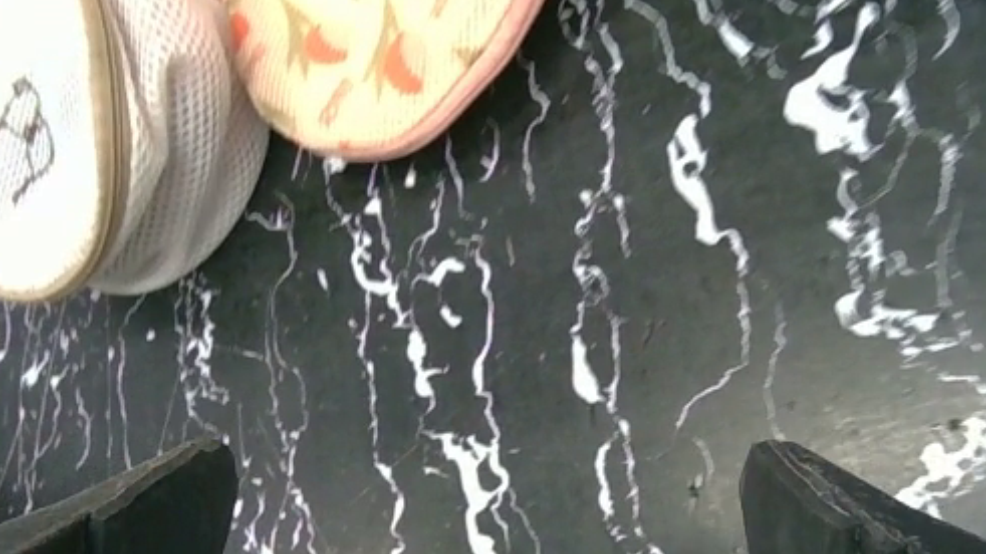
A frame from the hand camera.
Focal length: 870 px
**Question:** fingertips to the laundry bag located at (91, 129), forward component along the tool axis only? Answer in centimeters. A rough figure will do. Format: JSON
**Answer:** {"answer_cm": 20}

**Question:** How far must I translate sideways so my jaws align with the laundry bag located at (91, 129)? Answer in centimeters. A rough figure will do. Format: JSON Positive means right.
**Answer:** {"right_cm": -16}

